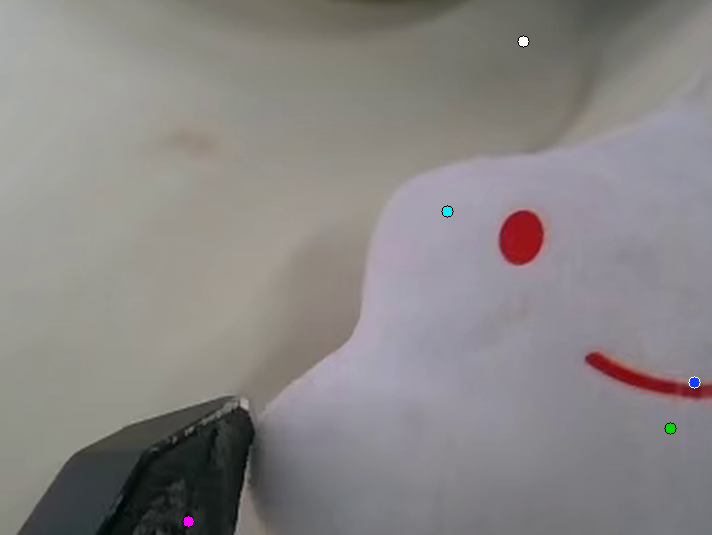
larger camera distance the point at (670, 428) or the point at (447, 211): the point at (447, 211)
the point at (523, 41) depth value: 19.4 cm
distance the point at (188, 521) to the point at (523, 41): 14.5 cm
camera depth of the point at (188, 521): 8.5 cm
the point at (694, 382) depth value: 8.8 cm
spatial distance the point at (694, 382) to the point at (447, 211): 4.0 cm
